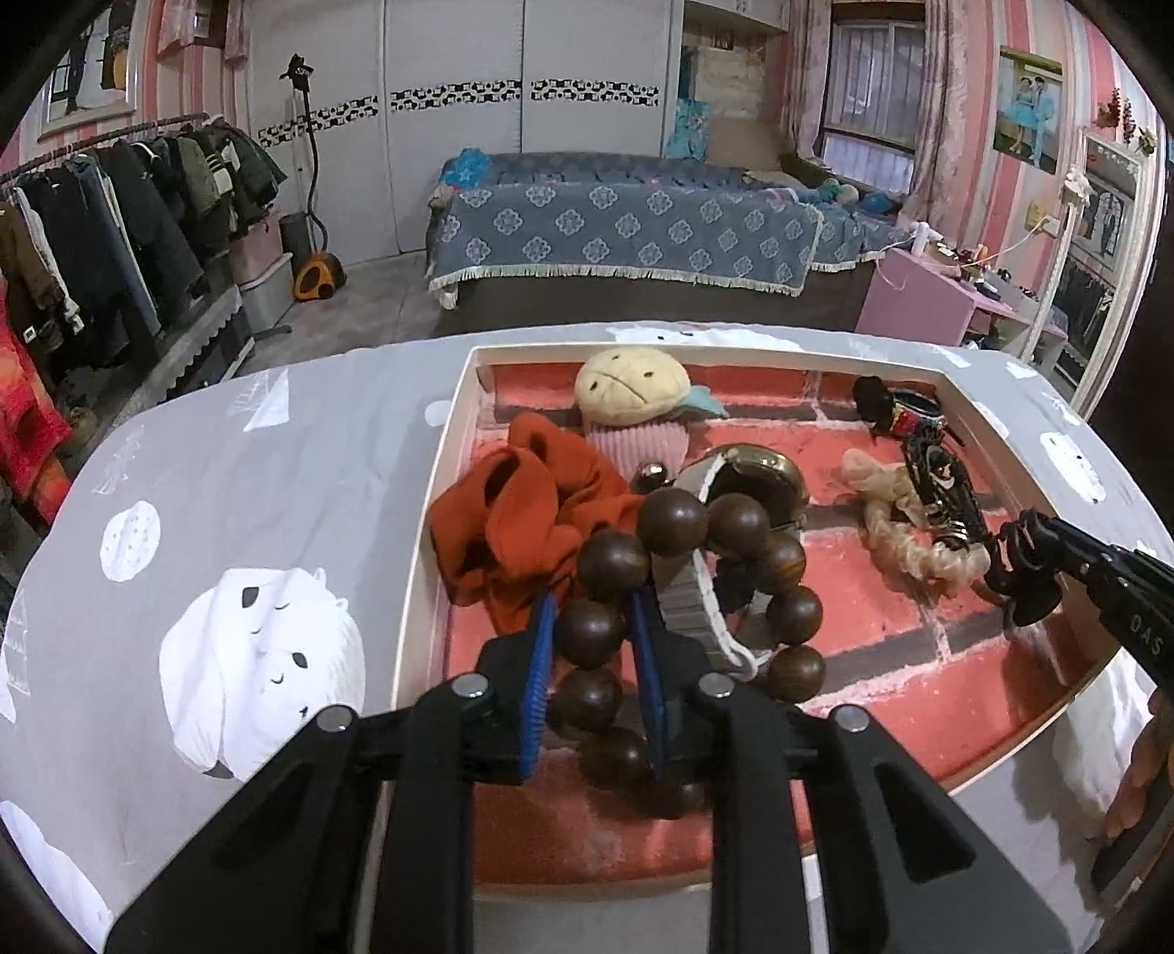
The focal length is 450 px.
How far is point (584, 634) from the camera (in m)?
0.116
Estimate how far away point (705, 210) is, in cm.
120.9
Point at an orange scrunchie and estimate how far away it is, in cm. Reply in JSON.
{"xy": [511, 525], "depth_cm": 12.6}
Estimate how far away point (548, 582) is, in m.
0.132
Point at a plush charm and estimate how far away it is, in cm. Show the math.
Position in the image: (637, 398)
Opposite edges: (587, 361), (686, 452)
Size in the image = √((686 - 587)² + (452 - 361)²) = 134 px
True size ≈ 6.3 cm
Distance from the camera = focal length · true size / size in the image = 450 · 6.3 / 134 = 21.2 cm
